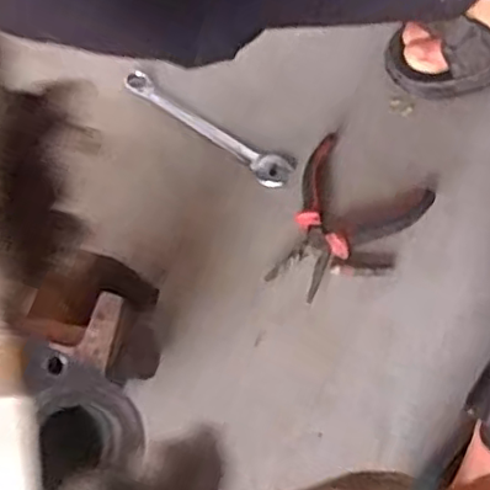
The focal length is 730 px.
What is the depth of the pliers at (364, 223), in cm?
56.4
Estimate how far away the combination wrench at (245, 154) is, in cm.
62.7
